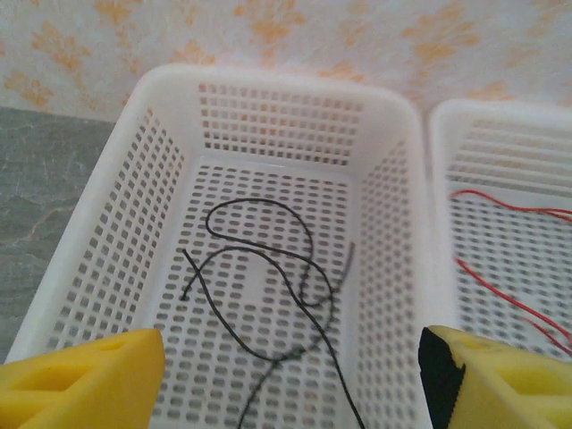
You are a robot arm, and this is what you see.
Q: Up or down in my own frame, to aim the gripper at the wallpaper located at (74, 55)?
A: up
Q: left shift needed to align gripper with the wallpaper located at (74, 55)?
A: Yes
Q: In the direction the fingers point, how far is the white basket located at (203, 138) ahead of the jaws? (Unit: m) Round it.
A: 0.32
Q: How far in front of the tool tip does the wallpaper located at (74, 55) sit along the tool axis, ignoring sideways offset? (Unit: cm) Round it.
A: 32
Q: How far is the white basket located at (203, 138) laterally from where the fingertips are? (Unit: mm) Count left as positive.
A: 93
